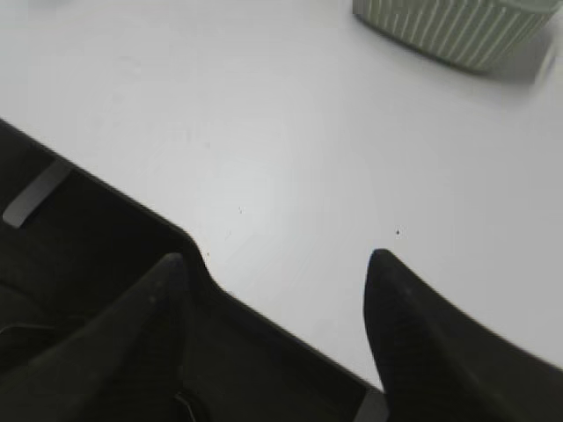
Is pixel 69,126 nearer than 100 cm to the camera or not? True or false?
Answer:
true
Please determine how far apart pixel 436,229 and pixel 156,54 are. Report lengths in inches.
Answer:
12.6 in
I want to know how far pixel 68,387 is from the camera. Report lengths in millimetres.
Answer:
62 mm
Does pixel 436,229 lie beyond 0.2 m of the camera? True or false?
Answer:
true
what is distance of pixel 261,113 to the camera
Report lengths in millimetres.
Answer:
414 mm
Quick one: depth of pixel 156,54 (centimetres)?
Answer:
44.0 cm
